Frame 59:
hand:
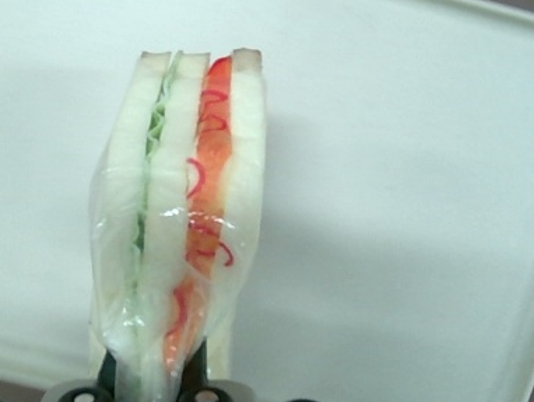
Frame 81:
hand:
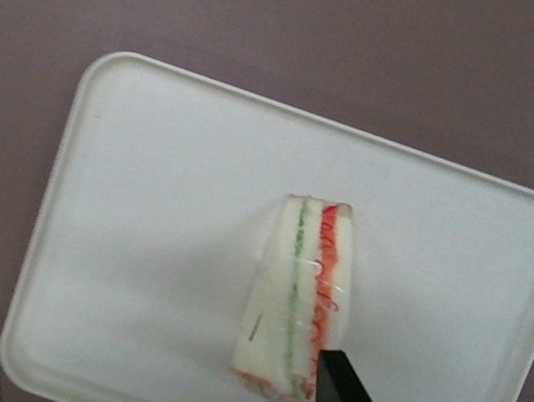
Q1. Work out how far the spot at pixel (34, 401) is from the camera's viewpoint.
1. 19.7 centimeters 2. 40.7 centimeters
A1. 2

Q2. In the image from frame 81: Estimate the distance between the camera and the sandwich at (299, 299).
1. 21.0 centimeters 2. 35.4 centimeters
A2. 2

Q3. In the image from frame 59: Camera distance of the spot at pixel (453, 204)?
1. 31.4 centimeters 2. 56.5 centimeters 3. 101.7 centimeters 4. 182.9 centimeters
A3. 1

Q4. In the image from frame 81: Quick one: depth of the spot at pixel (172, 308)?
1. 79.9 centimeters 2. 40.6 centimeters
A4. 2

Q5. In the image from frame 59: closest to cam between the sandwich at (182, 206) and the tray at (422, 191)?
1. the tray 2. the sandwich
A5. 2

